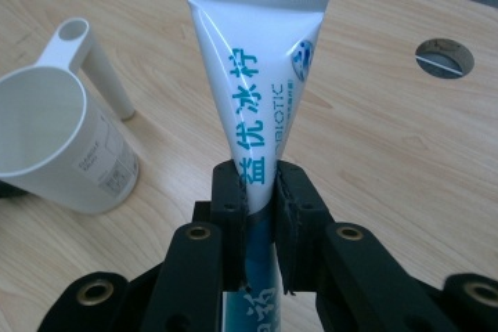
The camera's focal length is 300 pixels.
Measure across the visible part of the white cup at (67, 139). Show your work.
Actual span ≈ 11.3 cm
Endpoints: (11, 73), (120, 201)
Apparent span = √((120 − 11)² + (201 − 73)²) = 168 px
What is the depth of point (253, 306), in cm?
9.7
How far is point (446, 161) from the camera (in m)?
0.239
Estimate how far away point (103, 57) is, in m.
0.223
